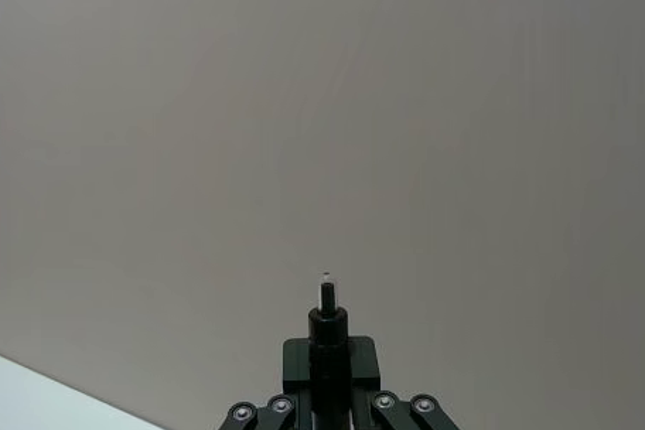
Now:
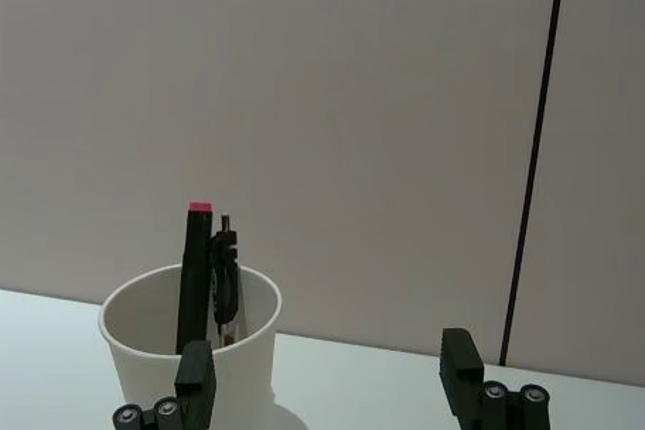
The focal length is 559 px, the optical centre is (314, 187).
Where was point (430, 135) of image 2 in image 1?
out of view
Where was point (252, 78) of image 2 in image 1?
[461, 253]
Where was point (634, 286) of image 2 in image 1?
out of view
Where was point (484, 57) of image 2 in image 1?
out of view
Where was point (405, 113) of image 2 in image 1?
out of view
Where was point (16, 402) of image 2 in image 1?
out of view
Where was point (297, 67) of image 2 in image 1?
[522, 245]
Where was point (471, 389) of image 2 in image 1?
on the gripper
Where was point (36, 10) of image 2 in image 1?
[228, 163]
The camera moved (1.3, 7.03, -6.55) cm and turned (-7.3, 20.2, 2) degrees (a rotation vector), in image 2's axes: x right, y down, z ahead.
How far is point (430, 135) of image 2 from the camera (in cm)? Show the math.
Same point in image 1: out of view, so can't triangulate
Depth by eye ≈ 37.1 cm
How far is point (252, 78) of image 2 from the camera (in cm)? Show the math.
Same point in image 1: (461, 253)
Lens distortion: small
Corrected for the turn = (461, 253) rotated by (7.3, -20.2, -2) degrees = (261, 178)
Disparity in y = 178 - 78 = 100 px
Pixels from centre = 178 - 187 = -9 px
Depth = (focal length × move down - pixels from centre × move ahead) / disparity = (559 × 7.03 - (-9) × (-6.55)) / 100 = (3929.77 - 58.95) / 100 = 3870.82 / 100 = 38.7 cm
